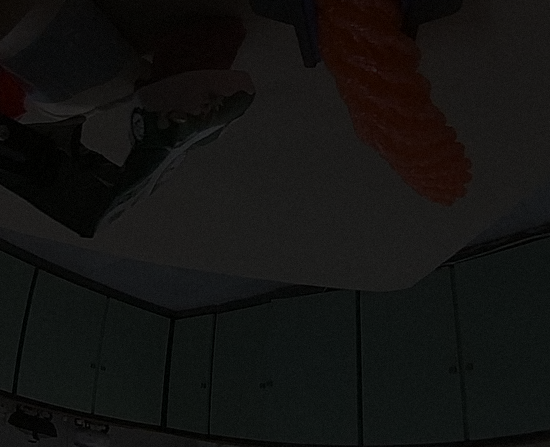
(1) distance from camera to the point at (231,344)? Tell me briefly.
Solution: About 88.6 inches from the camera.
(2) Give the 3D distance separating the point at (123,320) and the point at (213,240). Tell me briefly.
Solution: About 87.8 inches.
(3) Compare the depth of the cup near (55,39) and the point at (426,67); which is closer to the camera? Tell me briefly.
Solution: The cup near (55,39), it seems.
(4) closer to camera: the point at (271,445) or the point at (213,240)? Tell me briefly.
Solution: The point at (213,240) is in front.
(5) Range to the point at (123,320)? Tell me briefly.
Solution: About 95.4 inches from the camera.
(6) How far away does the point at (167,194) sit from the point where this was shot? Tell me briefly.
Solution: It's about 14.0 inches away.
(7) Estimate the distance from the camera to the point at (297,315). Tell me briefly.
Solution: 79.4 inches, roughly.
